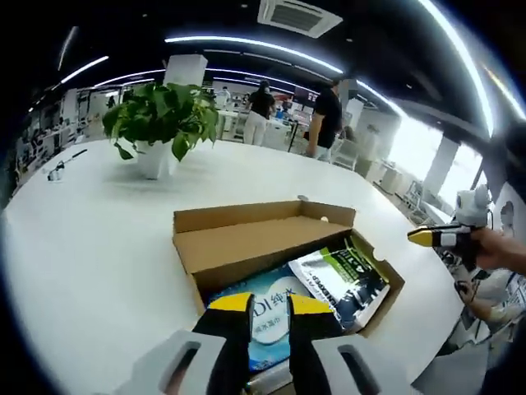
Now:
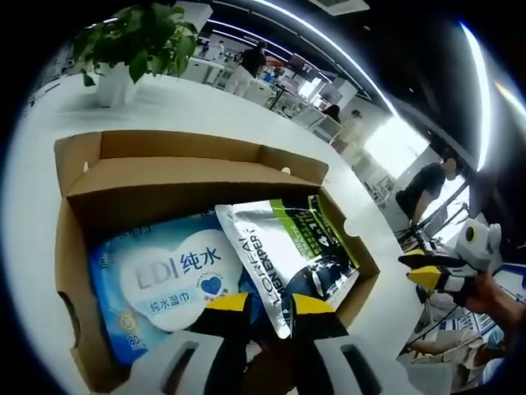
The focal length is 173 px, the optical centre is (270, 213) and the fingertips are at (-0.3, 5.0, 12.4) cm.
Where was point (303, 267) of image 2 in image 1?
[347, 289]
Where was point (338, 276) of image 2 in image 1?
[373, 291]
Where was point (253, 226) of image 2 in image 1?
[313, 270]
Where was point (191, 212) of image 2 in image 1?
[271, 268]
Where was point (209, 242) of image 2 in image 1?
[287, 284]
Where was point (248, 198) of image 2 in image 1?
[306, 252]
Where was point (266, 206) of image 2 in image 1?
[318, 255]
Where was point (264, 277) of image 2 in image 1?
[324, 299]
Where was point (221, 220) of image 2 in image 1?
[294, 271]
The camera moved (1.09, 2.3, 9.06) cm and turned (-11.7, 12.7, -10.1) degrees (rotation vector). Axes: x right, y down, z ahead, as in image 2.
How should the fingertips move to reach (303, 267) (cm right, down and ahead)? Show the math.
Match in image 1: (347, 289)
Lens distortion: too large to triangulate
Depth by eye: about 15.1 cm
Right of the camera = (x - centre x) * depth / focal length = (303 - 270) * 15.1 / 173 = 2.9 cm
Down from the camera = (y - centre y) * depth / focal length = (267 - 213) * 15.1 / 173 = 4.7 cm
Offset = (right, down, depth) - fingertips = (2.9, 4.7, 15.1) - (-0.3, 5.0, 12.4) = (3.2, -0.3, 2.7) cm
Is that point where the fingertips would close? no
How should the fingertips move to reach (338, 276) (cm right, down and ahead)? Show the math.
Match in image 1: (373, 291)
Lens distortion: too large to triangulate
Depth by eye: about 17.2 cm
Right of the camera: about 7.4 cm
Down from the camera: about 6.9 cm
Offset = (right, down, depth) - fingertips = (7.4, 6.9, 17.2) - (-0.3, 5.0, 12.4) = (7.7, 1.9, 4.8) cm
Is that point where the fingertips would close? no
